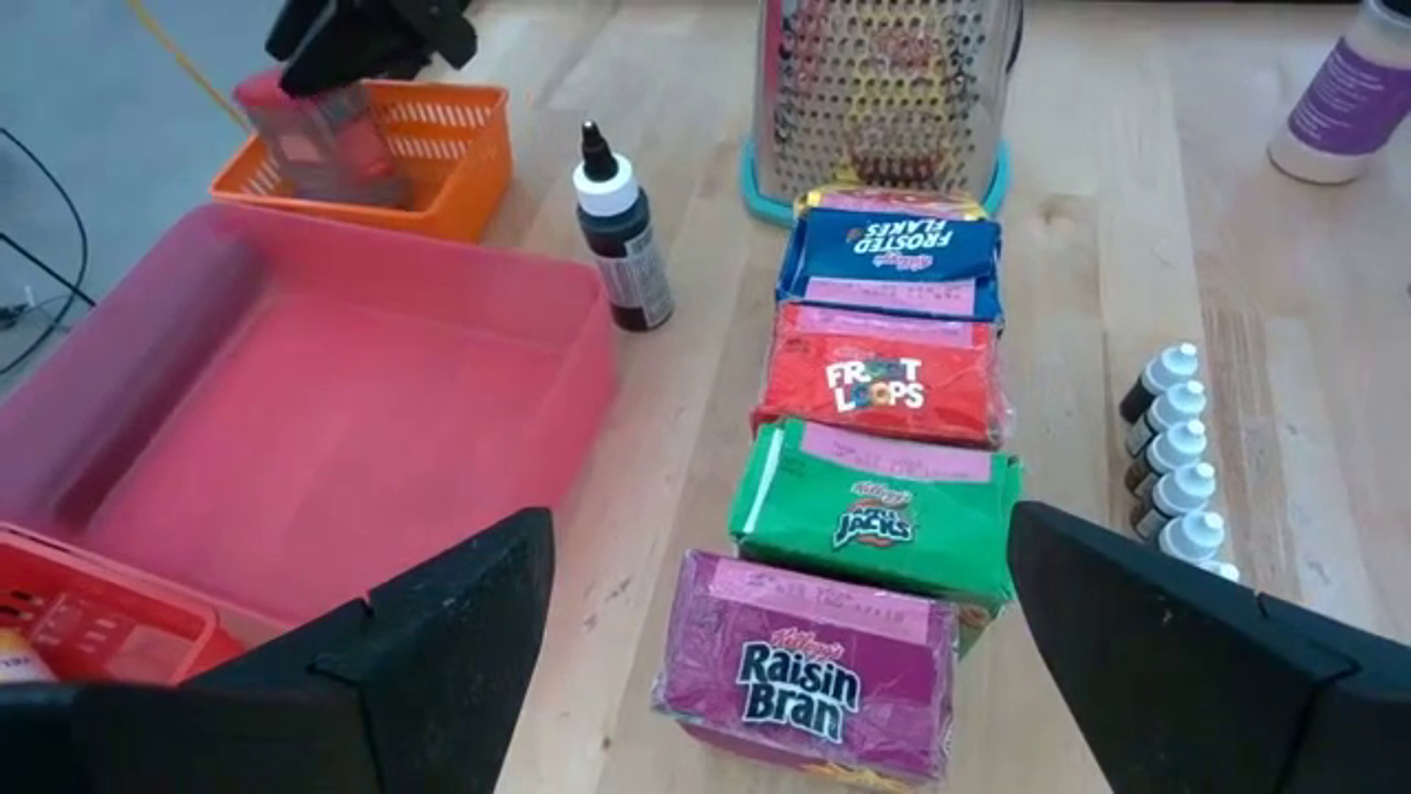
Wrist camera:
| the dark cylindrical bottle near (614, 210) span across | 31 mm |
